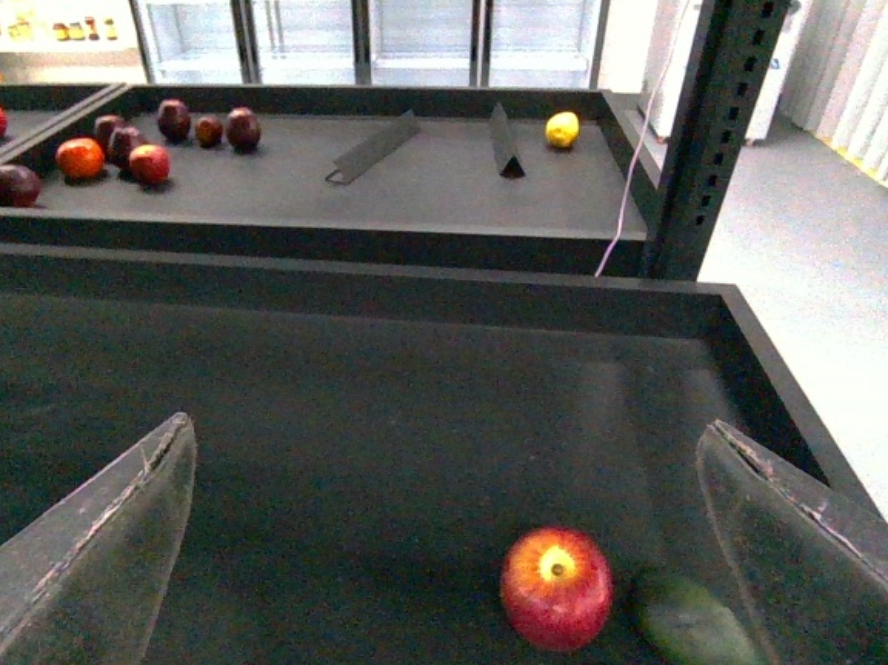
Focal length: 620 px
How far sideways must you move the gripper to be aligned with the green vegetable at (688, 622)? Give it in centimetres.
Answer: It's 19.8 centimetres right.
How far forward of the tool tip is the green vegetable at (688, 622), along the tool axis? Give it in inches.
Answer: 7.2 inches or so.
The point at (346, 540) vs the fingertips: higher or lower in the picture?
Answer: In the picture, the point at (346, 540) appears lower than the fingertips.
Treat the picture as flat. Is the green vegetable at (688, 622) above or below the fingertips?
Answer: In the picture, the green vegetable at (688, 622) is below the fingertips.
